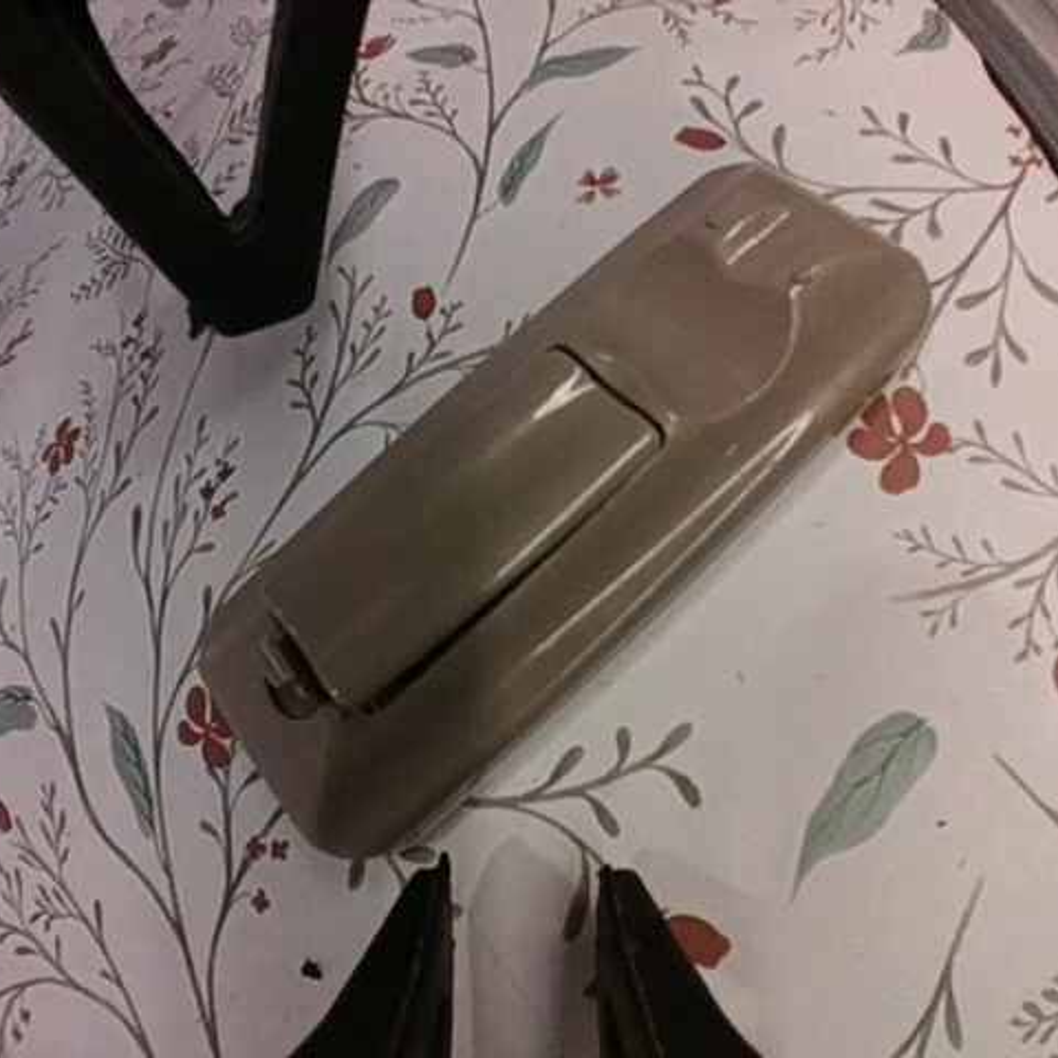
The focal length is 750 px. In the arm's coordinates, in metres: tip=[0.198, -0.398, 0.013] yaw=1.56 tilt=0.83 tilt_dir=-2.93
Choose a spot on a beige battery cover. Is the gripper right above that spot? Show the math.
Beige battery cover: at (501, 549)
Going straight down, the gripper lands at: (543, 888)
Gap right in the picture ≈ -0.001 m
Gap up in the picture ≈ 0.047 m
Picture right, in the arm's axes = (cos(yaw), sin(yaw)) = (cos(1.56), sin(1.56)) = (0.011, 1.000)
Picture up, in the arm's axes = (-sin(yaw), cos(yaw)) = (-1.000, 0.011)
Move = gap right × picture right + gap up × picture up = -0.001 × (0.011, 1.000) + 0.047 × (-1.000, 0.011) = (-0.047, 0.000) m
New position = tip + move = (0.198, -0.398) + (-0.047, 0.000) = (0.151, -0.398) m
Distance to move = √((-0.047)² + 0.000²) = 0.047 m
Lined up (within 0.02 m)? 0.047 ≥ 0.02, so no
